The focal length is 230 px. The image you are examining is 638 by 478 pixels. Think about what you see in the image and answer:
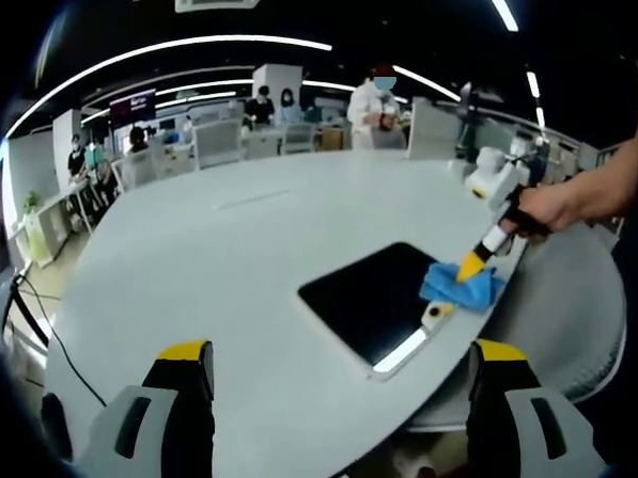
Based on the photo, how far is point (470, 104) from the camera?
1.543m

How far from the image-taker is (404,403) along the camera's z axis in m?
0.161

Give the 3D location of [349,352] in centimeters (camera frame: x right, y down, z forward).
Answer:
(3.2, 12.1, 21.8)

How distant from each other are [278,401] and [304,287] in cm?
16.2

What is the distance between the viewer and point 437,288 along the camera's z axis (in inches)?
11.33

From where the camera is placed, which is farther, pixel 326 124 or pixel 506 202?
pixel 326 124

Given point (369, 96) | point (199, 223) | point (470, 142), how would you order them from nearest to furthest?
1. point (199, 223)
2. point (369, 96)
3. point (470, 142)

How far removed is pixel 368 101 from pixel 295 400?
73.46 inches

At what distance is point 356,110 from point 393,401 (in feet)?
6.219

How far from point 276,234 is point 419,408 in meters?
0.382

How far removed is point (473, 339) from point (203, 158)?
2171 millimetres

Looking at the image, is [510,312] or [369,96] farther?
[369,96]

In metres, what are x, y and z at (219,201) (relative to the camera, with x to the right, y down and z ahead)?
(-0.295, -0.112, 0.618)

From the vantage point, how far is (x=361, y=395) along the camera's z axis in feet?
0.576

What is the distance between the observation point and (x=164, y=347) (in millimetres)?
207

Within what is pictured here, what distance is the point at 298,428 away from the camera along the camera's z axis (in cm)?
14.7

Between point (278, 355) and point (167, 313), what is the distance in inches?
6.94

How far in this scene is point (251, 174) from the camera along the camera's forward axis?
0.882m

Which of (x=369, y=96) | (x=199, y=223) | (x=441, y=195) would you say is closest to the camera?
(x=199, y=223)

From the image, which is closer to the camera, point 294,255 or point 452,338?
point 452,338

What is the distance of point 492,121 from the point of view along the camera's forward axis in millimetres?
3782

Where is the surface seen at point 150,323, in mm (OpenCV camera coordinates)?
(-237, 114, 233)

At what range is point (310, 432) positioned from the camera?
143 mm
